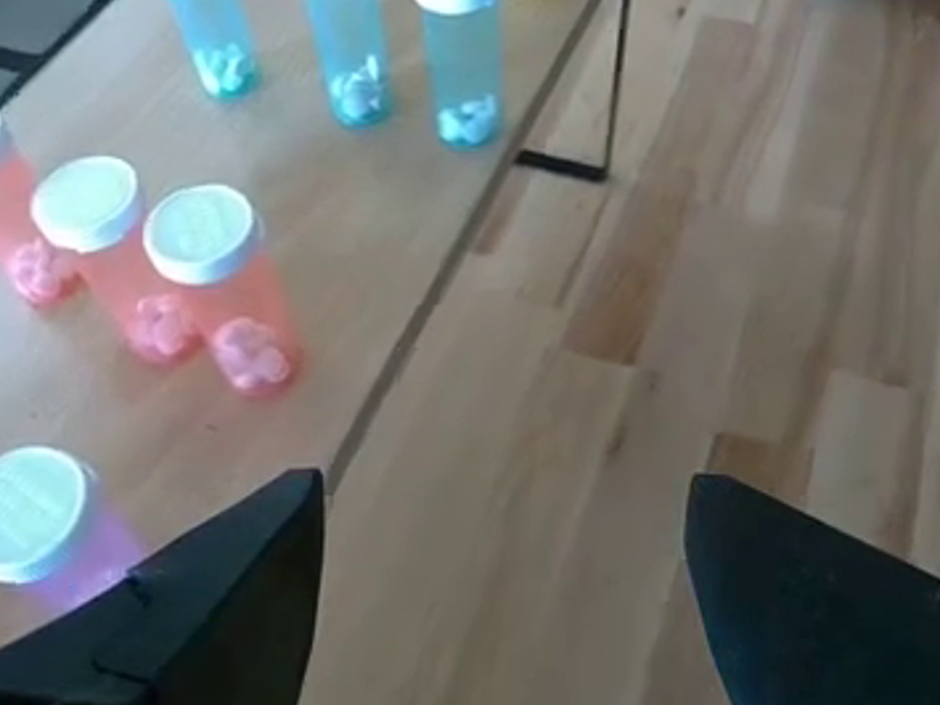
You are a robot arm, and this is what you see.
The distance between the lens and the pink bottles at pixel column 229, row 306 is 21 centimetres.
